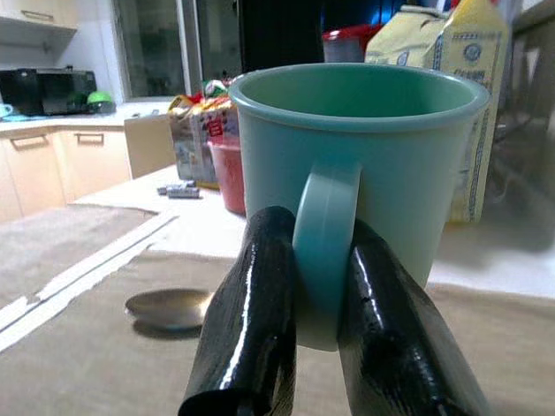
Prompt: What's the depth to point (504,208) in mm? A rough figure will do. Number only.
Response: 380

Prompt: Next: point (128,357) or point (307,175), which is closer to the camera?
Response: point (307,175)

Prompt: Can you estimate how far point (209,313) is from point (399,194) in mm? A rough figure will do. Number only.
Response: 60

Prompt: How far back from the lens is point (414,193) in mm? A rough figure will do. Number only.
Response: 99

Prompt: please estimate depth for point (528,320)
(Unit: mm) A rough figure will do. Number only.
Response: 217

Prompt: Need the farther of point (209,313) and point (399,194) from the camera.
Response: point (399,194)

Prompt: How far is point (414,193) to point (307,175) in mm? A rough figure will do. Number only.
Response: 31

